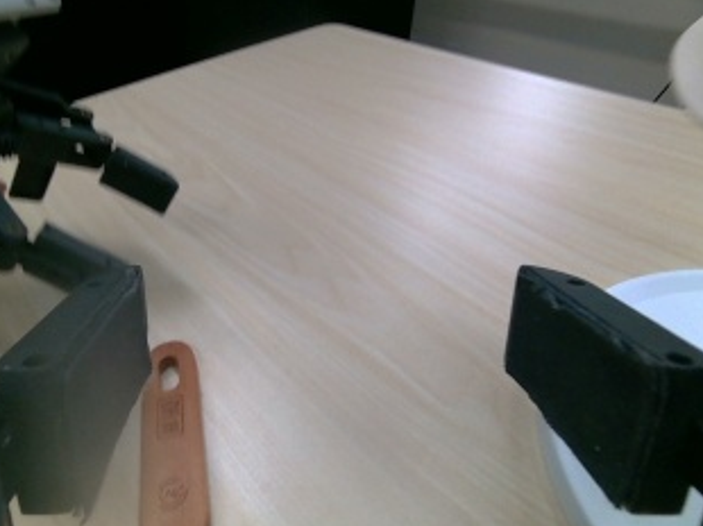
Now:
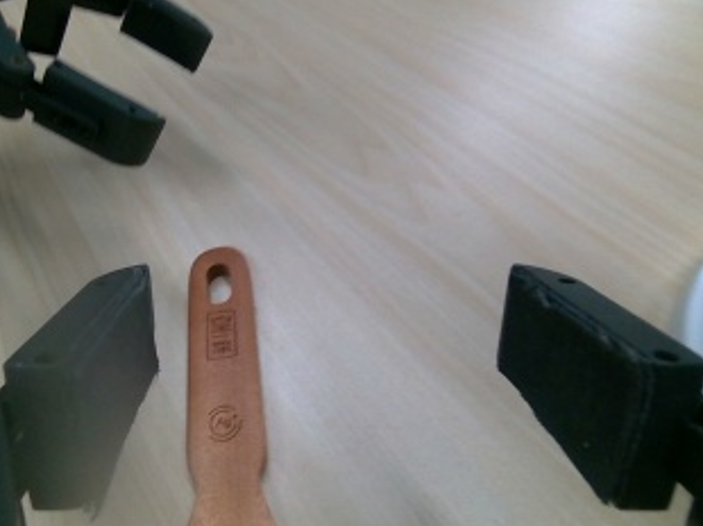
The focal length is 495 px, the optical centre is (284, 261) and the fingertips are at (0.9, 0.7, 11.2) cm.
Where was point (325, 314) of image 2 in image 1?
[261, 393]
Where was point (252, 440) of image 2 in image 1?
[196, 507]
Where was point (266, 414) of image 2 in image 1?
[210, 484]
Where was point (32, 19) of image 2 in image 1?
[22, 174]
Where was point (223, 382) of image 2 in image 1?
[171, 457]
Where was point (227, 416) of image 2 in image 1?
[175, 487]
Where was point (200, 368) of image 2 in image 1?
[152, 447]
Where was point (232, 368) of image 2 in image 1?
[179, 445]
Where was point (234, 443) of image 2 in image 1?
[181, 510]
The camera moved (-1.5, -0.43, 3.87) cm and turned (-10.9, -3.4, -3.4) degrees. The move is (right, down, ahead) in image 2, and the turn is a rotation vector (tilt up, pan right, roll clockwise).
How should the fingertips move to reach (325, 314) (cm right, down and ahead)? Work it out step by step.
In image 1: (261, 393)
Lens distortion: small
Without the rotation = (261, 393) rotated by (10.9, 3.4, 3.4) degrees = (286, 295)
Shift in x = 286 − 325 = -39 px
Pixels from centre = 286 − 284 = 2 px
Depth = (focal length × move right − pixels from centre × move ahead) / shift = (495 × (-1.5) − 2 × 3.87) / (-39) = (-742.5 − 7.74) / (-39) = -750.24 / (-39) = 19.2 cm
Right of the camera = (x − centre x) × depth / focal length = (325 − 284) × 19.2 / 495 = 1.6 cm
Down from the camera = (y − centre y) × depth / focal length = (314 − 261) × 19.2 / 495 = 2.1 cm
From the fingertips = (right, down, depth) − fingertips = (1.6, 2.1, 19.2) − (0.9, 0.7, 11.2) = (0.7, 1.4, 8.0) cm
Between the fingers? no
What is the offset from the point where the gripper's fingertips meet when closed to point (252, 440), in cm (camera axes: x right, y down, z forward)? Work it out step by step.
In image 1: (196, 507)
Lens distortion: small
Without the rotation = (196, 507) rotated by (10.9, 3.4, 3.4) degrees = (221, 393)
Shift in y = 393 − 440 = -47 px
Pixels from centre = 393 − 261 = 132 px
Depth = (focal length × move down − pixels from centre × move ahead) / shift = (495 × (-0.43) − 132 × 3.87) / (-47) = (-212.85 − 510.84) / (-47) = -723.69 / (-47) = 15.4 cm
Right of the camera = (x − centre x) × depth / focal length = (252 − 284) × 15.4 / 495 = -1.0 cm
Down from the camera = (y − centre y) × depth / focal length = (440 − 261) × 15.4 / 495 = 5.6 cm
From the fingertips = (right, down, depth) − fingertips = (-1.0, 5.6, 15.4) − (0.9, 0.7, 11.2) = (-1.9, 4.9, 4.2) cm
Between the fingers? no
